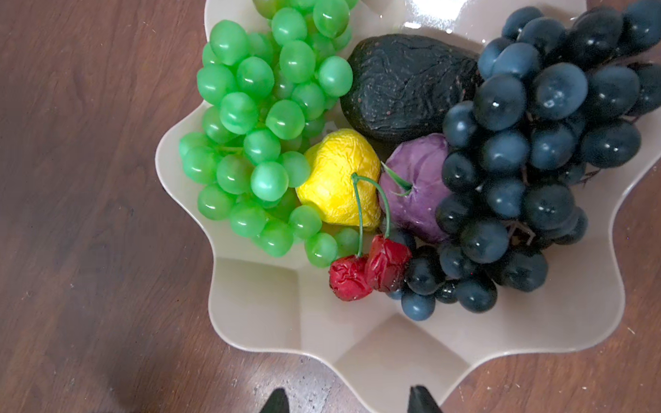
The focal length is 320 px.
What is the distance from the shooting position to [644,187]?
0.186 metres

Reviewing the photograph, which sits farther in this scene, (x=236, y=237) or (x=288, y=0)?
(x=236, y=237)

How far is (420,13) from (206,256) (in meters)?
0.220

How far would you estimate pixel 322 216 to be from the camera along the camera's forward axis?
186mm

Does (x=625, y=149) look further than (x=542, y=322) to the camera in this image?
No

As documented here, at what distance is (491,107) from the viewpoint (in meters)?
0.115

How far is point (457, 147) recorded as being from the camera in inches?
5.40

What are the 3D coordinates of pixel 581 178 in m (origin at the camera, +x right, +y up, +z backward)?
(0.123, 0.013, -0.147)

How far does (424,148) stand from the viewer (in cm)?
16.7

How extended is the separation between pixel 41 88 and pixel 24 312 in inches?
7.49

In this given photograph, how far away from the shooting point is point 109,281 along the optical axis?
0.272 metres

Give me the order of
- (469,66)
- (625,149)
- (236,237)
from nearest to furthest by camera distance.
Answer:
(625,149)
(469,66)
(236,237)

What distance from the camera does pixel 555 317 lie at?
139mm

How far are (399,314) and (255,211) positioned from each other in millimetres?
100

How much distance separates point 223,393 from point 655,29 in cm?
30.5

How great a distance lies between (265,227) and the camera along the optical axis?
174 millimetres

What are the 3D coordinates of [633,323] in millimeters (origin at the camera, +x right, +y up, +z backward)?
(186, -67, -178)

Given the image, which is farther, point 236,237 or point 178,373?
point 178,373

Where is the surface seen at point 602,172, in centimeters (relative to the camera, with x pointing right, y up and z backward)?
(13.4, 1.6, -14.8)

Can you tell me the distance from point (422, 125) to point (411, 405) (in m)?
0.130

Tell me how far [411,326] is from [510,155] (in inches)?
4.06

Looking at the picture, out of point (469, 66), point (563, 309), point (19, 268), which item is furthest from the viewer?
point (19, 268)

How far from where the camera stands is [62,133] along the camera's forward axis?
303 millimetres
